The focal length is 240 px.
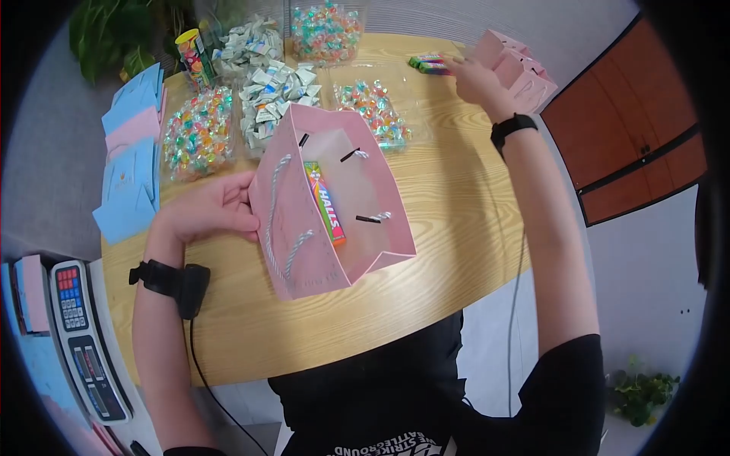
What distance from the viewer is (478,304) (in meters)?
0.46

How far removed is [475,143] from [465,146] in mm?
30

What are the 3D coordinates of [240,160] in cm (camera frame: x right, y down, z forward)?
(-16.1, -9.6, 28.8)

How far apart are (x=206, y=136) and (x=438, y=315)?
39.8 centimetres

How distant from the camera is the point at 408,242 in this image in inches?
7.09

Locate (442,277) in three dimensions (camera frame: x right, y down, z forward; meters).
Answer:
(0.122, 0.068, 0.311)

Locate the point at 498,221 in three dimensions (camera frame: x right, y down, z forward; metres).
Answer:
(0.241, -0.013, 0.344)

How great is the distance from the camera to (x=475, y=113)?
0.39 m

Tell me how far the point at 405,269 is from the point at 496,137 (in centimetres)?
22.8

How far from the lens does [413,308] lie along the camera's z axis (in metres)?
0.30

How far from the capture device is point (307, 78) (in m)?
0.28

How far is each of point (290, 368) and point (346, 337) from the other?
8.6cm

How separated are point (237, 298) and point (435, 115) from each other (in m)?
0.43

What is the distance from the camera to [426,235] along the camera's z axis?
0.32m

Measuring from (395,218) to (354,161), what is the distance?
0.230 ft

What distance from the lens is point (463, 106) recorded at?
0.39m

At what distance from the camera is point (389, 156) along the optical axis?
338 mm

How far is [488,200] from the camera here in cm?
35.2
